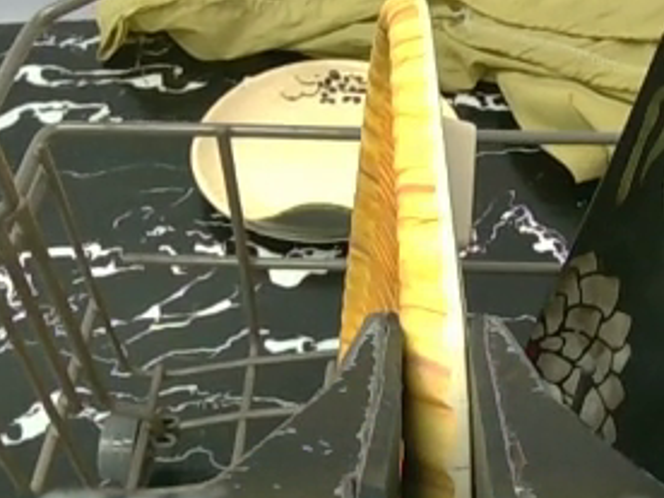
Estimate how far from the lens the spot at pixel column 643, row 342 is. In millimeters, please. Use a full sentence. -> In camera coordinates, the spot at pixel column 643, row 342 has a depth of 277 mm.
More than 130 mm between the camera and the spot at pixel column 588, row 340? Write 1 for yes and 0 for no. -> 1
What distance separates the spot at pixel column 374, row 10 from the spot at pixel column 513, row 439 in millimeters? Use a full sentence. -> From the spot at pixel column 374, row 10 to the spot at pixel column 513, row 439 it is 551 mm.
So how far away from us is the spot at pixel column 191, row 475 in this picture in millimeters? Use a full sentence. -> From the lens, the spot at pixel column 191, row 475 is about 418 mm away.
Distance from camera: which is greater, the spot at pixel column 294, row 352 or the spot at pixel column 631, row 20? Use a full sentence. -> Seen from the camera, of the spot at pixel column 294, row 352 and the spot at pixel column 631, row 20 the further one is the spot at pixel column 631, row 20.
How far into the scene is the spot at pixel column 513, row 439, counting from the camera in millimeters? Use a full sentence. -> From where the picture was taken, the spot at pixel column 513, row 439 is about 93 mm away.
